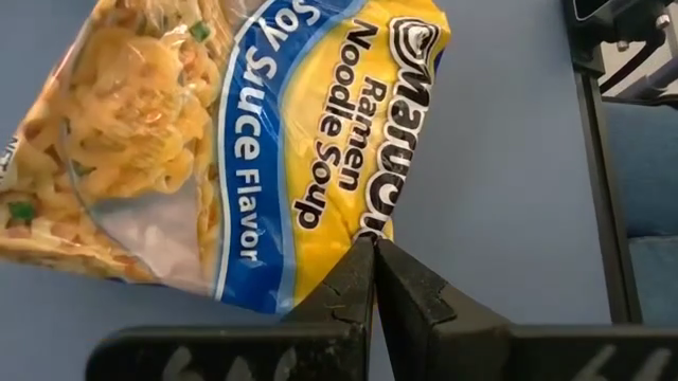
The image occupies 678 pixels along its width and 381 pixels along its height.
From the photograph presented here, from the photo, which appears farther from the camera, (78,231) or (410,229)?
(410,229)

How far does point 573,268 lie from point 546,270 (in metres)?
0.015

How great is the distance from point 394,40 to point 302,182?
51 mm

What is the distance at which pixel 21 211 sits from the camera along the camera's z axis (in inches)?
2.96

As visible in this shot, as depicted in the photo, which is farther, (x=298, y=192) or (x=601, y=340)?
(x=298, y=192)

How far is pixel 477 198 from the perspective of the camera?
147 mm

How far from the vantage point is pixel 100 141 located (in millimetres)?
79

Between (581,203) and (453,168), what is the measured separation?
68 mm

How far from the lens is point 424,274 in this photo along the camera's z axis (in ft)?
0.259

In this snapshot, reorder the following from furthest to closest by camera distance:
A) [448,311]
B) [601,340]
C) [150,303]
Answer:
[150,303], [448,311], [601,340]

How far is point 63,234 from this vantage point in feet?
0.253

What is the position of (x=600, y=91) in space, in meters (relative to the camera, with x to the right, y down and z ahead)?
(0.144, -0.057, 0.189)

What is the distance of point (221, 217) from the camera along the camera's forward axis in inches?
3.39

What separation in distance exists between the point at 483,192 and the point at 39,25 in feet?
0.590

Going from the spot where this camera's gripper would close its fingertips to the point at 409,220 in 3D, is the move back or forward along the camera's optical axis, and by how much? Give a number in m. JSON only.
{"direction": "forward", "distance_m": 0.026}

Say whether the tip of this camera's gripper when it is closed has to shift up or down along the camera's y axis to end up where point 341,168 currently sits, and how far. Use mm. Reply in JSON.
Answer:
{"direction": "up", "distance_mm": 26}

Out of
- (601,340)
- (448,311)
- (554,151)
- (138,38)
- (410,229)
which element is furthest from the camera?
(554,151)

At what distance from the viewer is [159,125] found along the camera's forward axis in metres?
0.082

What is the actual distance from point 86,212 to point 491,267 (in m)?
0.136

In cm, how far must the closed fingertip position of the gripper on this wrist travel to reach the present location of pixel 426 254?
3.3

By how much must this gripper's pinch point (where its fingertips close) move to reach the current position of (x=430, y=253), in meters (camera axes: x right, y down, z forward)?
(0.024, 0.004, 0.024)

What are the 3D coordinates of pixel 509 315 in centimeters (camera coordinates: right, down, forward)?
(6.6, 4.8, 13.5)

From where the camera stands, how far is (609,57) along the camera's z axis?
0.196 m

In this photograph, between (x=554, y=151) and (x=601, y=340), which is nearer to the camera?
(x=601, y=340)

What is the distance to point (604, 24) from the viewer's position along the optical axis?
0.195m

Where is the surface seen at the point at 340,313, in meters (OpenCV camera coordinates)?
(0.000, 0.022, 0.062)

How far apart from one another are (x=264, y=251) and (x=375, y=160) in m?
0.040
